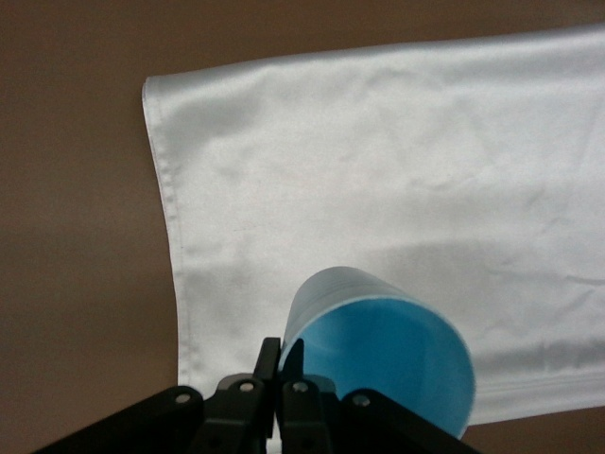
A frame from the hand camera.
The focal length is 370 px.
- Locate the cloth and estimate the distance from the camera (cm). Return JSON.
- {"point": [378, 169], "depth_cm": 33.9}
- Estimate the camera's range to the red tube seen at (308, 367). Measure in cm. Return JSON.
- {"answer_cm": null}
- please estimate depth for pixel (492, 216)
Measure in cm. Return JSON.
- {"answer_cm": 34.5}
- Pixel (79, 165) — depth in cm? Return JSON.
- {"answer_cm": 33.4}
